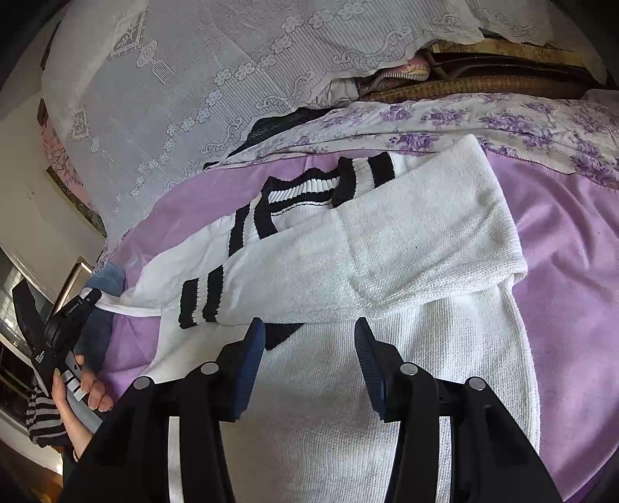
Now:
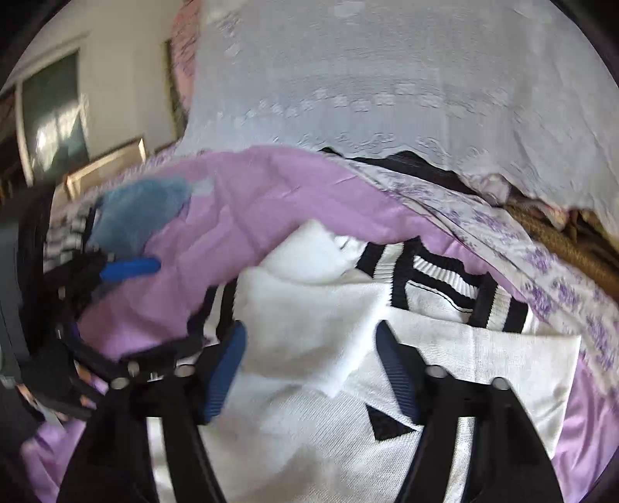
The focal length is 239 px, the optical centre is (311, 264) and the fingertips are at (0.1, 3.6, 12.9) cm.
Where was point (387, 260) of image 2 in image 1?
[251, 212]
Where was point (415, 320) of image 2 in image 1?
[278, 236]
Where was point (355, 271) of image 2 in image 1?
[230, 237]
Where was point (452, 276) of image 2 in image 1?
[309, 184]
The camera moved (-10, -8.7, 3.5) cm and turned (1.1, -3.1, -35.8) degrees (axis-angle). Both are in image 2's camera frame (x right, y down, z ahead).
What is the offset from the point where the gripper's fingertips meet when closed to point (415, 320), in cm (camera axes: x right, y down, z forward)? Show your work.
Match in image 1: (278, 236)
Lens distortion: too large to triangulate
Depth ≈ 20.8 cm
Right of the camera ≈ 9.9 cm
Down from the camera ≈ 5.4 cm
Offset = (right, down, depth) − fingertips = (9.9, 5.4, 20.8) − (0.1, 3.6, 12.9) = (9.8, 1.8, 7.9) cm
If I closed now, would that point be between the fingertips? no
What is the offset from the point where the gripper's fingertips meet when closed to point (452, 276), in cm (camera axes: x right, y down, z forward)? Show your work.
Match in image 1: (309, 184)
Lens distortion: too large to triangulate
Depth ≈ 25.0 cm
Right of the camera ≈ 16.9 cm
Down from the camera ≈ 1.5 cm
Offset = (right, down, depth) − fingertips = (16.9, 1.5, 25.0) − (0.1, 3.6, 12.9) = (16.8, -2.1, 12.1) cm
If I closed now, would that point be between the fingertips? no
